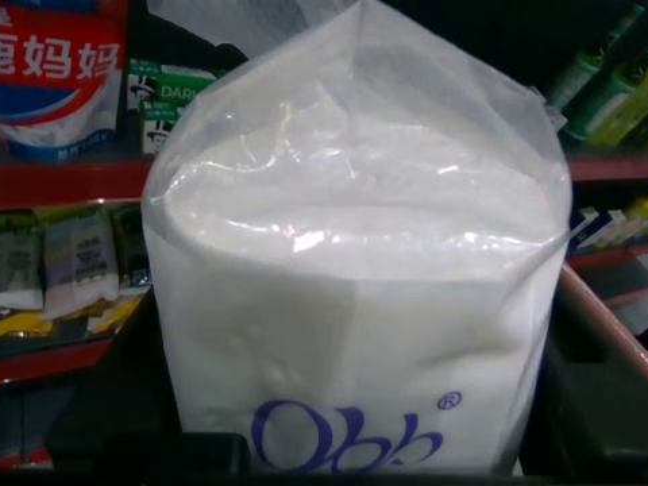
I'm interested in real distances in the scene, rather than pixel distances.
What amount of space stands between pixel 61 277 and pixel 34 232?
100 millimetres

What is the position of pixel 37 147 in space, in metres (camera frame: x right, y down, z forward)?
(-0.239, -0.079, 0.359)

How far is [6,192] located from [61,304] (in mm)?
341

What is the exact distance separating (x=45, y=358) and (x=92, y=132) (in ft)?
1.46

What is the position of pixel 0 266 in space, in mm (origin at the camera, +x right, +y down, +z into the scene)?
(-491, 36, 652)

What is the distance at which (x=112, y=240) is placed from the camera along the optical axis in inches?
27.61

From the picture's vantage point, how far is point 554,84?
719 mm

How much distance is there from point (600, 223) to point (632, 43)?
1.849 ft

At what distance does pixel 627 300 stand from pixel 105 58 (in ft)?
6.18

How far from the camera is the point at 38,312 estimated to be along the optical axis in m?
0.65

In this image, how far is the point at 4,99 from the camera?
324 mm

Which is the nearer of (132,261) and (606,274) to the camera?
(132,261)

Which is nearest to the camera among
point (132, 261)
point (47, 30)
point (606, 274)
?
point (47, 30)

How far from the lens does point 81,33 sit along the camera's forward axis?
0.31 meters

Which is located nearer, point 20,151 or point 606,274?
point 20,151

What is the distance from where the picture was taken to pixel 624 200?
1.16 meters

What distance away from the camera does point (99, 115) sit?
37.0 centimetres

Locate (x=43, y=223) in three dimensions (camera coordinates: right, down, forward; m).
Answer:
(-0.457, -0.032, 0.703)

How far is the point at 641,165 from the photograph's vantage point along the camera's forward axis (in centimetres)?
80.6

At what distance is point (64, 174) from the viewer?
1.241 feet

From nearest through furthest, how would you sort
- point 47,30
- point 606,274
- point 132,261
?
point 47,30
point 132,261
point 606,274

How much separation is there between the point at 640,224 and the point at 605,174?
0.55 metres
